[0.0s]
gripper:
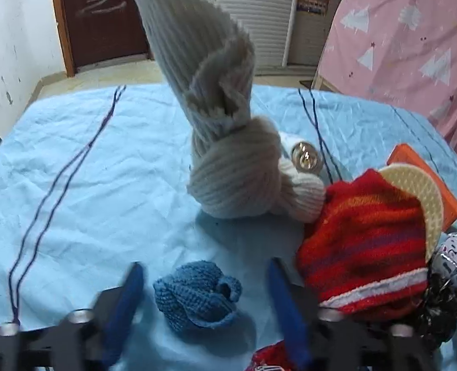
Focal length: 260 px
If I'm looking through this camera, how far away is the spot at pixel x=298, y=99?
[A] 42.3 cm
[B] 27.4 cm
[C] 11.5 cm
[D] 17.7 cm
[B] 27.4 cm
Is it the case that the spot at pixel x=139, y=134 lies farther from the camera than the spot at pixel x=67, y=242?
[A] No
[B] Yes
[B] Yes
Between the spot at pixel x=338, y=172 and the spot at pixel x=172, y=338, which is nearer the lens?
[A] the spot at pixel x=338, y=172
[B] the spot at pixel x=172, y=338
[B] the spot at pixel x=172, y=338
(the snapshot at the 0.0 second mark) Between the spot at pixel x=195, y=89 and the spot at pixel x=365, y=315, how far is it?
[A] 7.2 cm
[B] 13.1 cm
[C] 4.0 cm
[B] 13.1 cm
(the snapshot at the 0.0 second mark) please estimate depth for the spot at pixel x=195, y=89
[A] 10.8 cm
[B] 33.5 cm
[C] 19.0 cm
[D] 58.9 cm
[A] 10.8 cm
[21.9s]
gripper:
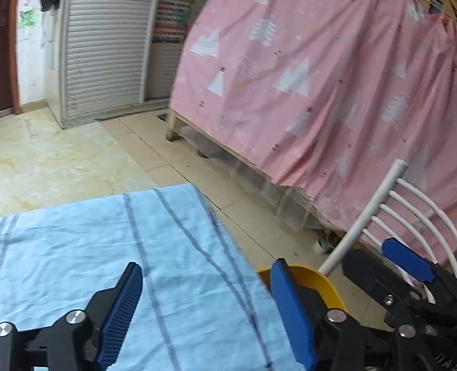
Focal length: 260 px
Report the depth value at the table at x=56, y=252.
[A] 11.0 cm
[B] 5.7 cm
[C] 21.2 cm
[C] 21.2 cm
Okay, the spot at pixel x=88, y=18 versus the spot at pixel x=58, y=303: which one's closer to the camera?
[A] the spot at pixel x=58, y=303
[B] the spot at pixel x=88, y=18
[A] the spot at pixel x=58, y=303
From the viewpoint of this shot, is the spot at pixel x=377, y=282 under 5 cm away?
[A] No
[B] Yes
[A] No
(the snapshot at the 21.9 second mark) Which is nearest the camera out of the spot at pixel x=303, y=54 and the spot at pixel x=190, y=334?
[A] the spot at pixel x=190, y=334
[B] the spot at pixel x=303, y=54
[A] the spot at pixel x=190, y=334
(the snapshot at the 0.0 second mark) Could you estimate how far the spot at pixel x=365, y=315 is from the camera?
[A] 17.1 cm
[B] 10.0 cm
[B] 10.0 cm
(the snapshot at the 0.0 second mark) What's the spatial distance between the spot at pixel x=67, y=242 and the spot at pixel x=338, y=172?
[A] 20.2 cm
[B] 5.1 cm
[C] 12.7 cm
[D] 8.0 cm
[A] 20.2 cm
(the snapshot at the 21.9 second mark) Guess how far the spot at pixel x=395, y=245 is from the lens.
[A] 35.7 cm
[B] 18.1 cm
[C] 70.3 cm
[B] 18.1 cm
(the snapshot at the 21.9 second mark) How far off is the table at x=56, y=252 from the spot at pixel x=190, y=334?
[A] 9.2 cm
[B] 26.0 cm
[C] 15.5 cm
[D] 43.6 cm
[C] 15.5 cm
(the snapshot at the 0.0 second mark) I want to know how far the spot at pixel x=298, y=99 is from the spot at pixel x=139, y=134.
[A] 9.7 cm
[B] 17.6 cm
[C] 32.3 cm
[B] 17.6 cm
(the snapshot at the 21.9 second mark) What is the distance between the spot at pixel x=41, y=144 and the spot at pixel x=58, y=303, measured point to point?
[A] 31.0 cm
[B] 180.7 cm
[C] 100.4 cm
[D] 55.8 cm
[B] 180.7 cm
